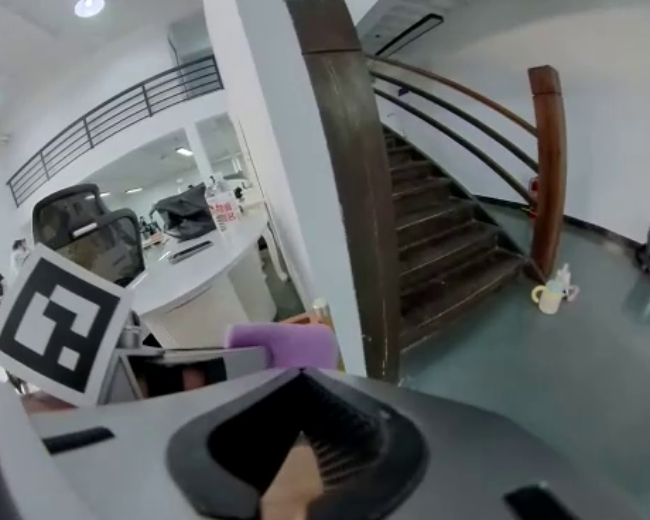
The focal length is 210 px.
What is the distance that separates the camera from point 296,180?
1.397 ft

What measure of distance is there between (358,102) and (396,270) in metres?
0.43

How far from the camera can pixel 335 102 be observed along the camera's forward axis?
0.39 metres

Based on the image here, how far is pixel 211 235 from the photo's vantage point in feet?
2.65

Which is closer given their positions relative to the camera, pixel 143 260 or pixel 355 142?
pixel 355 142

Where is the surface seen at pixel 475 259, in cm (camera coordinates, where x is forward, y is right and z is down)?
(122.6, 95.7, -0.7)

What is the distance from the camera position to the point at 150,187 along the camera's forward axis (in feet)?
11.77

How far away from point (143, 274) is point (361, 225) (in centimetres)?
70.5

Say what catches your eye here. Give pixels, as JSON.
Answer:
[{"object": "staircase", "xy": [442, 243]}]

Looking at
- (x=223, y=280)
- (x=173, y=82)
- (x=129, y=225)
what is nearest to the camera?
(x=223, y=280)

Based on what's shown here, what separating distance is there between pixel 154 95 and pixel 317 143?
438.5 cm

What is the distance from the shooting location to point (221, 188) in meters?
0.60

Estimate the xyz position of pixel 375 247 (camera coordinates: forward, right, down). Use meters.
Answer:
(0.540, 0.128, -0.031)

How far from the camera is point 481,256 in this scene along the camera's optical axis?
1238mm

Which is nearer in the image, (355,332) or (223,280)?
(223,280)

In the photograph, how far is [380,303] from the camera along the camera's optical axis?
2.020 ft

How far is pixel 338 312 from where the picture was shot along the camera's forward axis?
1.919 ft

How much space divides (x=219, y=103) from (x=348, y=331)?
4103 mm
